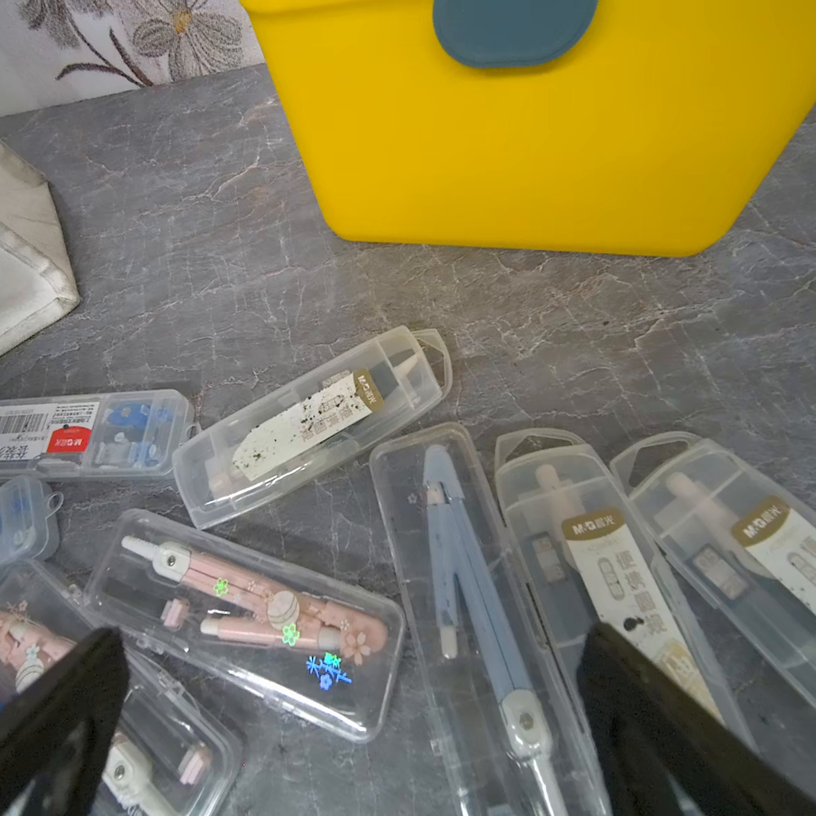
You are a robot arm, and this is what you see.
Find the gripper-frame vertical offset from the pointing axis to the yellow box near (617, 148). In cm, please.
8.9 cm up
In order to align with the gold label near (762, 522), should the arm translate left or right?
right
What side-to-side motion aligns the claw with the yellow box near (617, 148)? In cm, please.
10.5 cm to the right
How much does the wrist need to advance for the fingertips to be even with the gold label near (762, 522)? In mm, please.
64 mm
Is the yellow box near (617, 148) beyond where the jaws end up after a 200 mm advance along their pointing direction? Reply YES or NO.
NO
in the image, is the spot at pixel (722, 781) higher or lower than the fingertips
lower
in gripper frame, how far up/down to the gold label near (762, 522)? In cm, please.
2.1 cm down
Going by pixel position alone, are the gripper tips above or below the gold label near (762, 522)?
below
